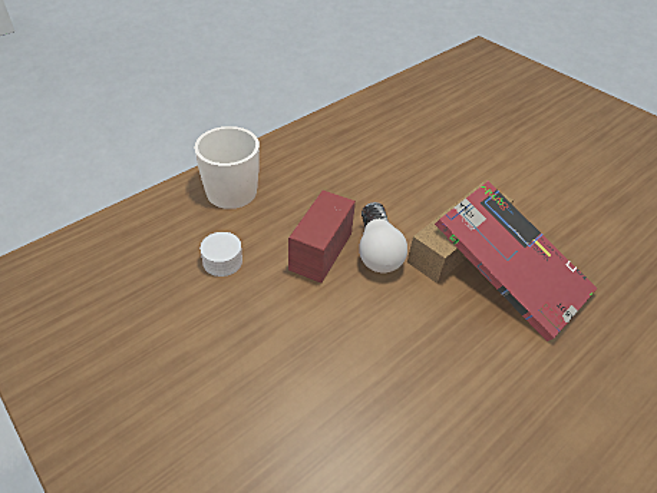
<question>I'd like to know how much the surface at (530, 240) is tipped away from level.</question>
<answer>roughly 20°</answer>
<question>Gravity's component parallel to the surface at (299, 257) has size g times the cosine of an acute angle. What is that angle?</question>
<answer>roughly 0°</answer>
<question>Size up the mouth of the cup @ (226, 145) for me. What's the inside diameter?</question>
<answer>roughly 6.2cm</answer>
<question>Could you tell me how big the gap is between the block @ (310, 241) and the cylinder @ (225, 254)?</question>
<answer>roughly 4.9cm</answer>
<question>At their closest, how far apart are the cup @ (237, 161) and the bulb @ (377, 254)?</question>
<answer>roughly 12.3cm</answer>
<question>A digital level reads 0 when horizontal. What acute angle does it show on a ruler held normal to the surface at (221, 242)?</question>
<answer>roughly 90°</answer>
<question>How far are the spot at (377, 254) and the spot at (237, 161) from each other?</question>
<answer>roughly 21.5cm</answer>
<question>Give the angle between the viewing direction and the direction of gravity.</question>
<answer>roughly 43°</answer>
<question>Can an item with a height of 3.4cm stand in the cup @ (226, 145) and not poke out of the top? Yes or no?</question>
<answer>yes</answer>
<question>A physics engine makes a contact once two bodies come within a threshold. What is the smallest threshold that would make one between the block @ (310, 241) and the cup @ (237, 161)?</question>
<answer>roughly 8.0cm</answer>
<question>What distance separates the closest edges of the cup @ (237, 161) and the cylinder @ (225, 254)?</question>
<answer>roughly 5.5cm</answer>
